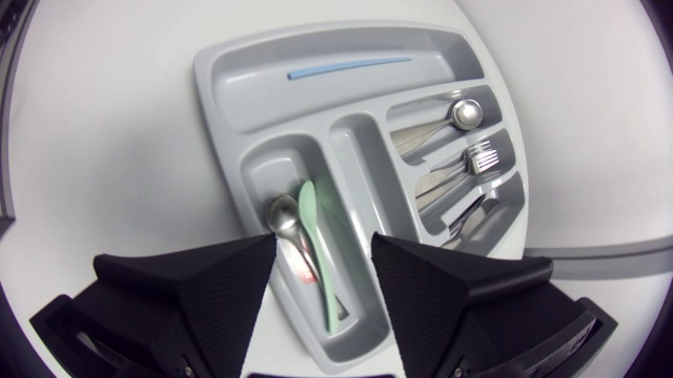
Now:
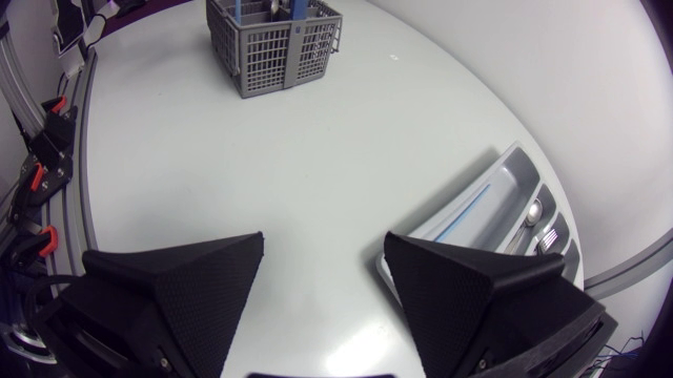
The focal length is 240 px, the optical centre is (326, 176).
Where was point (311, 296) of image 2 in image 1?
[131, 97]
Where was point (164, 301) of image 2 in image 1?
on the gripper
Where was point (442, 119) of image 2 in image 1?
out of view
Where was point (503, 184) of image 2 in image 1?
[433, 69]
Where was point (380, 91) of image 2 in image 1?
out of view
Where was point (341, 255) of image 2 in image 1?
[176, 61]
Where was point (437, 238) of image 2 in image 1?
[302, 70]
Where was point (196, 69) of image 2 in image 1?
out of view
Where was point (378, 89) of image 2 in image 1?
out of view
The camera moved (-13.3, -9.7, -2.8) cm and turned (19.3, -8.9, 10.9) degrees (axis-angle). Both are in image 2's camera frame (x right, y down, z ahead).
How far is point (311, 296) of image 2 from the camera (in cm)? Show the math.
Same point in image 1: (131, 97)
Lens distortion: too large to triangulate
Depth by eye: about 20.9 cm
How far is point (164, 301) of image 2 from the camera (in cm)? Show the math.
Same point in image 1: it moves with the camera, so can't triangulate
Depth by eye: about 4.2 cm
